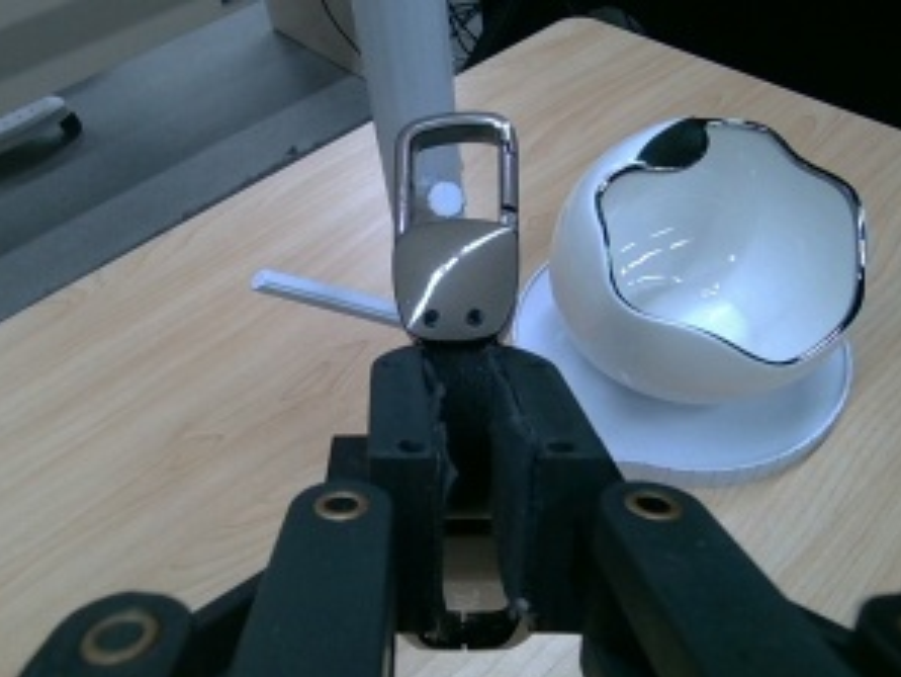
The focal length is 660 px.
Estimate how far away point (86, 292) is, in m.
0.453
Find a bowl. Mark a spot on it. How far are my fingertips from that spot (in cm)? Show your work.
Where the fingertips would meet: pixel (447, 408), depth ≈ 11.4 cm
Bowl: pixel (705, 265), depth ≈ 34.6 cm
Forward = object depth - fingertip depth = 34.6 - 11.4 = 23.2 cm
Right of the fingertips ≈ 15.6 cm
Down from the fingertips ≈ -6.0 cm
Straight-line distance = √(forward² + right² + down²) = √(23.2² + 15.6² + (-6.0)²) = 28.6 cm
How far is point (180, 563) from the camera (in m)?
0.319
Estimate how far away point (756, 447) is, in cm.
30.3
